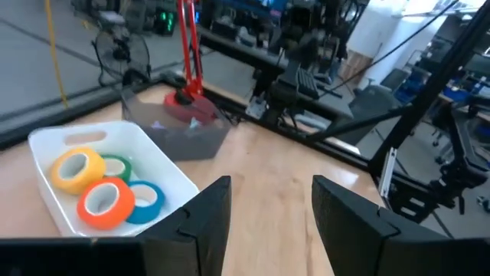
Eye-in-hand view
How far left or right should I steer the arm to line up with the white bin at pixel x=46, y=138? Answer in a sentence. Measured sideways from the fingers, the position of the white bin at pixel x=46, y=138 is 27.0 cm left.
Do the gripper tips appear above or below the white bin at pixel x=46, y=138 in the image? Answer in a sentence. The gripper tips appear below the white bin at pixel x=46, y=138 in the image.
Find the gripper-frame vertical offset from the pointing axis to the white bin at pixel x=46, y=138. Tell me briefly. The gripper should go 5.0 cm down.
